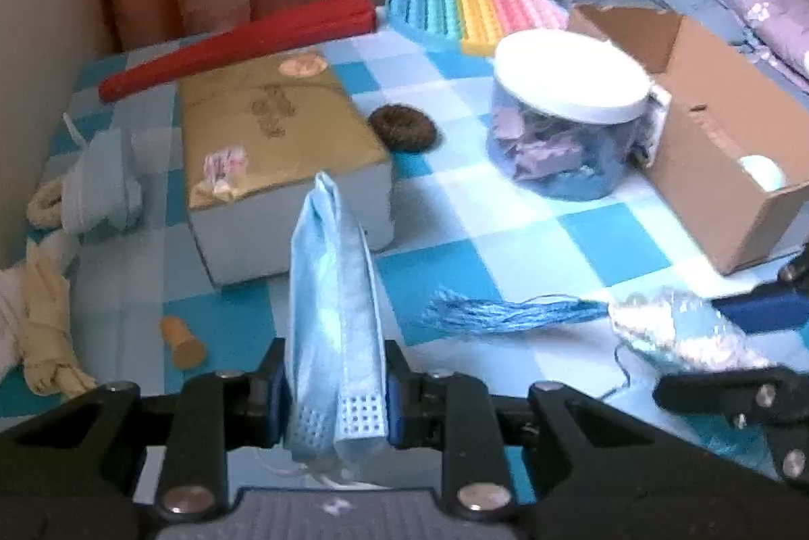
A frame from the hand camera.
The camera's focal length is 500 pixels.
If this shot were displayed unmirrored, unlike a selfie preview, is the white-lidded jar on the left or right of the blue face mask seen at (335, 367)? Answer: right
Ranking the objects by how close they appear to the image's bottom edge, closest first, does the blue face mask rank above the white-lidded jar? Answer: yes
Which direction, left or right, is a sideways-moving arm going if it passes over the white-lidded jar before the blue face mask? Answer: left
